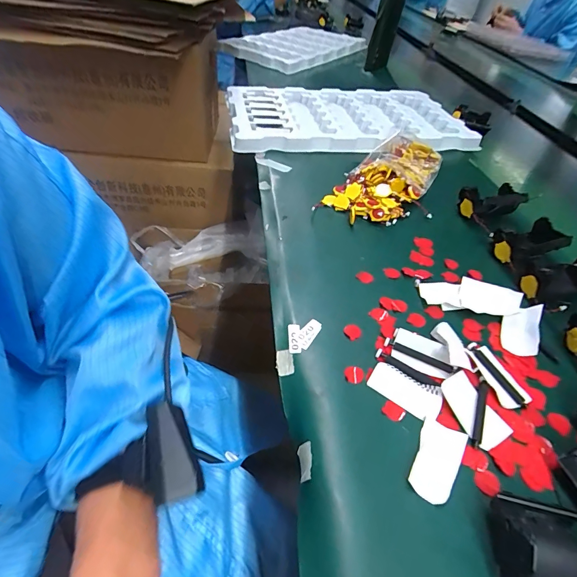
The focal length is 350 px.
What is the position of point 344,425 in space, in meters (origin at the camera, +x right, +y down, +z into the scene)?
(0.042, 0.103, 0.265)

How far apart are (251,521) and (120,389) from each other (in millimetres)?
213

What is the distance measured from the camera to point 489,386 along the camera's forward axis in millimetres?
288

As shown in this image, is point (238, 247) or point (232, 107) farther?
point (238, 247)

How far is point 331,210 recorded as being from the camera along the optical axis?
0.458m

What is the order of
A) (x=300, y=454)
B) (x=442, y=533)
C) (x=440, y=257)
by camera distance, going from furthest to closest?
(x=440, y=257) > (x=300, y=454) > (x=442, y=533)

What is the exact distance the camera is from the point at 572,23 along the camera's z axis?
48.02 inches

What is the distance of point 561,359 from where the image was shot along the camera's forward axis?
0.319 metres

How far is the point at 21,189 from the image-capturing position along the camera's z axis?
23.5cm

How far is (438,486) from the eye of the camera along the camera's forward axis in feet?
0.774

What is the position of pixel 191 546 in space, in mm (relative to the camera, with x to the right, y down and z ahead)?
(-86, 227, 311)

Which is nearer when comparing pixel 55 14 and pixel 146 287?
pixel 146 287

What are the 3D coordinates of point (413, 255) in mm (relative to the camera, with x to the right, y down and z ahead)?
(142, -38, 400)

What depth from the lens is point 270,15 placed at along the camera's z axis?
1395 millimetres

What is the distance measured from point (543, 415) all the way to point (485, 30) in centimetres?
163.5

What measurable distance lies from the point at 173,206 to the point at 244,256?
237 millimetres

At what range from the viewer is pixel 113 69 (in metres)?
0.783

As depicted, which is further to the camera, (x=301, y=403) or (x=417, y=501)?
(x=301, y=403)

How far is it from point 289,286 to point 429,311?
0.141 meters

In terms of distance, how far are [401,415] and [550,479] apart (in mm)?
106

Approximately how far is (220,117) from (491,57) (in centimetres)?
96.5

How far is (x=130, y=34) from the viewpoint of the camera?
0.648 metres

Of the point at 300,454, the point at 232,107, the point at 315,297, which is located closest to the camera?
the point at 300,454
